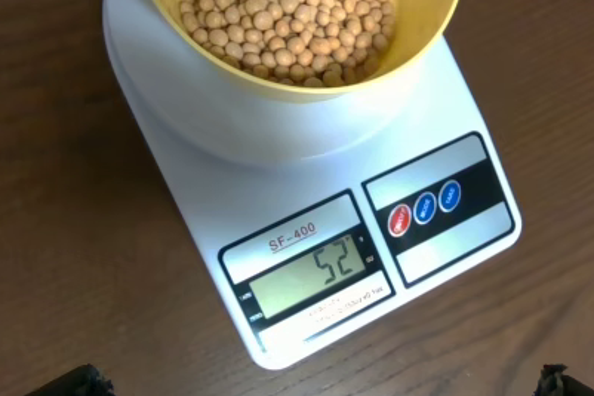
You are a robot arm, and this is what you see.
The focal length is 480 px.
Input: How much jaw opening does the display require? A rough figure will do. Spell it out.
Output: eighteen millimetres
Input: Between the pale yellow-green bowl and the white scale, what's closest to the camera?
Output: the pale yellow-green bowl
Input: From the image, estimate how long the display really is. A rough figure will do. Spell it out.
Output: fifty-two millimetres
